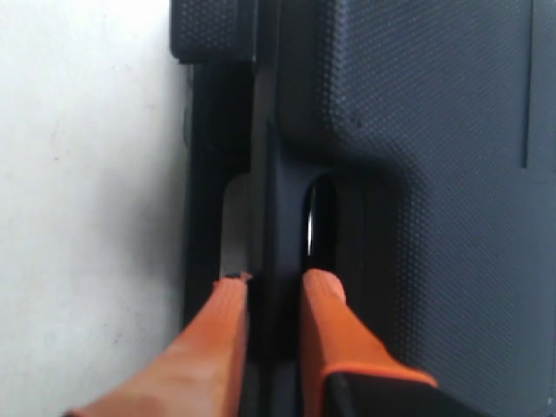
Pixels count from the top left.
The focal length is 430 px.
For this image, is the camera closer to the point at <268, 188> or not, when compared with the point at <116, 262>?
yes

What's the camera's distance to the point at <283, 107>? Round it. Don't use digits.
ten centimetres

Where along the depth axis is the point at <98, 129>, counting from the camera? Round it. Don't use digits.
eighteen centimetres

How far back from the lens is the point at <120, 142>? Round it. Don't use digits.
eighteen centimetres

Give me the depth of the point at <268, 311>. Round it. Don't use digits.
eleven centimetres

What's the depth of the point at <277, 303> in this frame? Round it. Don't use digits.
eleven centimetres

